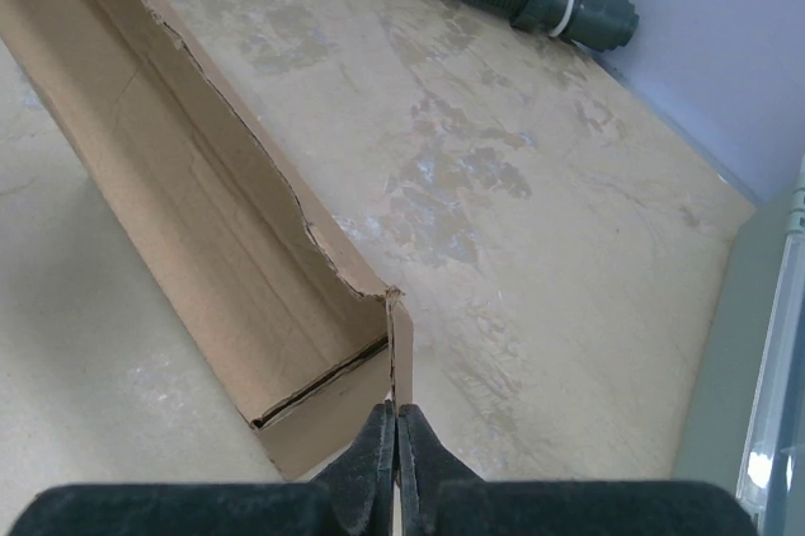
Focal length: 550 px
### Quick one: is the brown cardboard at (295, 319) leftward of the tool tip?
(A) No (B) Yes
B

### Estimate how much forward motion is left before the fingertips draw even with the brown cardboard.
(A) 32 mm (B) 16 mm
A

